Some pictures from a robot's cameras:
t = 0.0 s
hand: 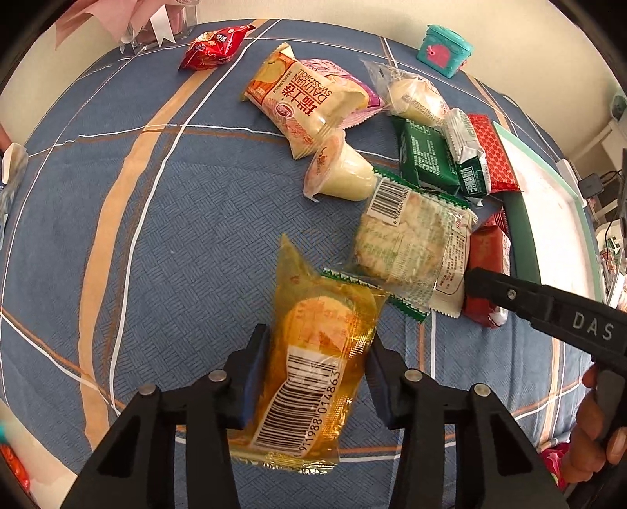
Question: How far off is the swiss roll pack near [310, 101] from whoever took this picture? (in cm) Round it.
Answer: 13cm

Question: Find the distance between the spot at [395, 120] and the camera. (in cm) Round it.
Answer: 17cm

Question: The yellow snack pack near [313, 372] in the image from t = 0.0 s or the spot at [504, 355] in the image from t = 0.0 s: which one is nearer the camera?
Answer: the yellow snack pack near [313, 372] in the image from t = 0.0 s

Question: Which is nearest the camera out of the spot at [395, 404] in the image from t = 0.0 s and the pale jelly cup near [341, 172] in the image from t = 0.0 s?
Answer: the spot at [395, 404] in the image from t = 0.0 s

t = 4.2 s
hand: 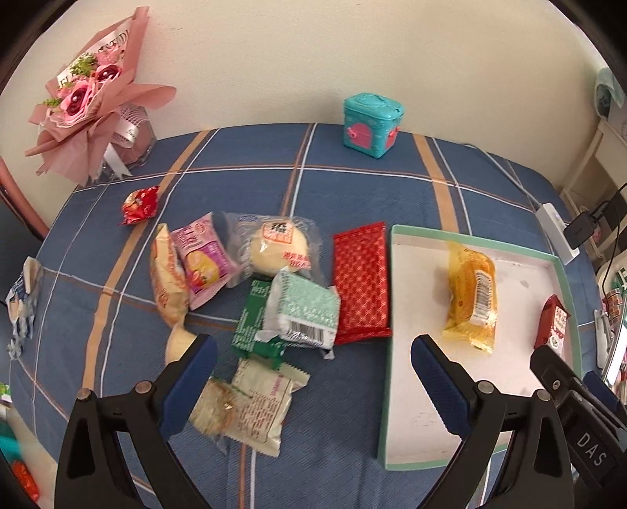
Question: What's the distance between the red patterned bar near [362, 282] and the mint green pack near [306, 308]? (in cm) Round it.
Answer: 6cm

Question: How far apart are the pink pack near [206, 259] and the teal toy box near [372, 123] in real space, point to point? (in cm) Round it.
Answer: 28cm

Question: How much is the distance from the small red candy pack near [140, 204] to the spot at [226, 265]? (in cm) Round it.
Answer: 18cm

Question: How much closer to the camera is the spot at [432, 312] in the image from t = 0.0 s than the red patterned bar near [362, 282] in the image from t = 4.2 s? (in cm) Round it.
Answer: 7cm

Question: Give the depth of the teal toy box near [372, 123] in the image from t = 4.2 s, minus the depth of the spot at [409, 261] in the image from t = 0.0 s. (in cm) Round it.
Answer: 17cm

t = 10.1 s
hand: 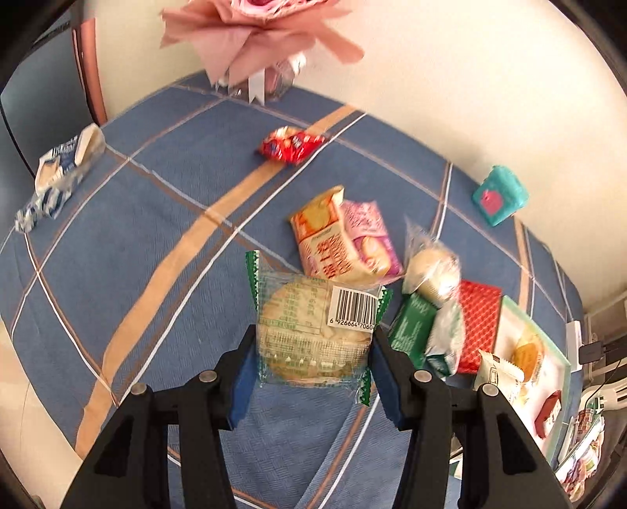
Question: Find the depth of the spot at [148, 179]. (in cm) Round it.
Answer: 24cm

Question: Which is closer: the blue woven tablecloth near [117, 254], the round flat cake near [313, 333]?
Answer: the round flat cake

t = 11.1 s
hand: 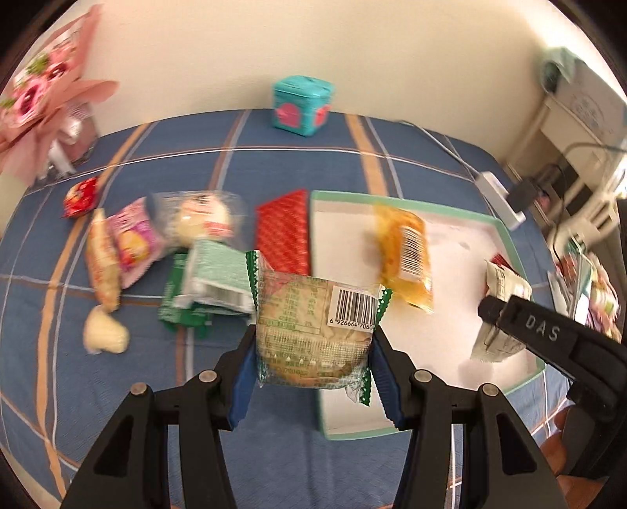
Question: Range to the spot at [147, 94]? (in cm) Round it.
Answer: 30cm

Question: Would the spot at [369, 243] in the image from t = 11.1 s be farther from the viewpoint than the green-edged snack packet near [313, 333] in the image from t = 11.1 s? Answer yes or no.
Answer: yes

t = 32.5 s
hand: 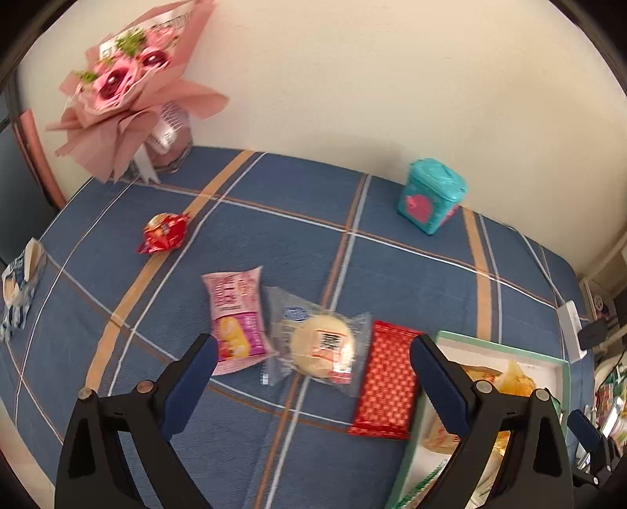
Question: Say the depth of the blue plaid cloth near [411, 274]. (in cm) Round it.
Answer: 28cm

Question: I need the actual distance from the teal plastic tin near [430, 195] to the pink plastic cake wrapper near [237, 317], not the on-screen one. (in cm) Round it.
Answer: 28cm

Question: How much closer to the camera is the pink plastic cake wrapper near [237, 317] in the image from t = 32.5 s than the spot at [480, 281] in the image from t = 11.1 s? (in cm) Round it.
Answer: 5cm

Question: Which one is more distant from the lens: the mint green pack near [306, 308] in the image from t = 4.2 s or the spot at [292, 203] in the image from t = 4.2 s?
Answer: the spot at [292, 203] in the image from t = 4.2 s

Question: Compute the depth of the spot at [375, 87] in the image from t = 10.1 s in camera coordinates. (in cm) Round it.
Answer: 36cm

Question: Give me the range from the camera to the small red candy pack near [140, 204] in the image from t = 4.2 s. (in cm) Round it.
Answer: 26cm

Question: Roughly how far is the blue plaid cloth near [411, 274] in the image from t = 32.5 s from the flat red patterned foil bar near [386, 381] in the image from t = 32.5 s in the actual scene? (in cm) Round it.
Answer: 14cm

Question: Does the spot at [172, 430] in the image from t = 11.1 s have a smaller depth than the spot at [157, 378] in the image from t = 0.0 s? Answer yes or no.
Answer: no

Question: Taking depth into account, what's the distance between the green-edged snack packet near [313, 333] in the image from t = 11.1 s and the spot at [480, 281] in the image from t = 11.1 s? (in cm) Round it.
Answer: 26cm

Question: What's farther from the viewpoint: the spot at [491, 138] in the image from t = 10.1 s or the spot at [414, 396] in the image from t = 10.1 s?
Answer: the spot at [491, 138] in the image from t = 10.1 s

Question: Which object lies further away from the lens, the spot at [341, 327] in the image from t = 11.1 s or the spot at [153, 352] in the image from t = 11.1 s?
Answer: the spot at [153, 352] in the image from t = 11.1 s

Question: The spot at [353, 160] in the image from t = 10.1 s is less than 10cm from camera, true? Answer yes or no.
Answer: no

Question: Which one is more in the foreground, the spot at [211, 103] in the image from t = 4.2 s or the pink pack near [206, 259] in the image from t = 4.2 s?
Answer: the pink pack near [206, 259] in the image from t = 4.2 s

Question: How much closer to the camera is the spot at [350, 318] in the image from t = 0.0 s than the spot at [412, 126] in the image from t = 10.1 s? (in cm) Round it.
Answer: 30cm

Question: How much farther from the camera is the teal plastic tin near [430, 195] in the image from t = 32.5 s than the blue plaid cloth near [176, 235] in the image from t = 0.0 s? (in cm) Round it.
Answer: 15cm

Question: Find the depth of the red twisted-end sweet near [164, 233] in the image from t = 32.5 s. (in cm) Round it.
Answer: 25cm

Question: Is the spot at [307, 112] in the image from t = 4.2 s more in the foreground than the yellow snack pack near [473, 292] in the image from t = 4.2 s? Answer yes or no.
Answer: no

